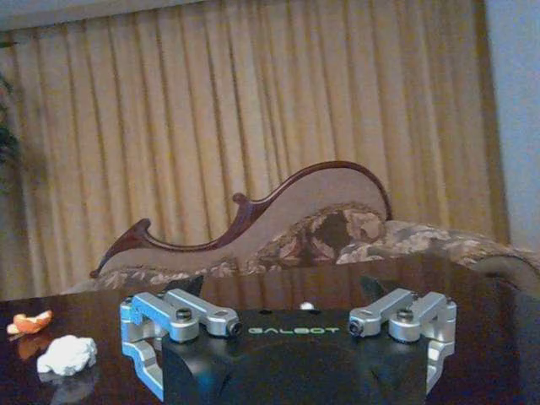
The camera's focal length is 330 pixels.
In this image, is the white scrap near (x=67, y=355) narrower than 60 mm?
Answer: yes
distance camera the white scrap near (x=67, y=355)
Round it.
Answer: 34 cm
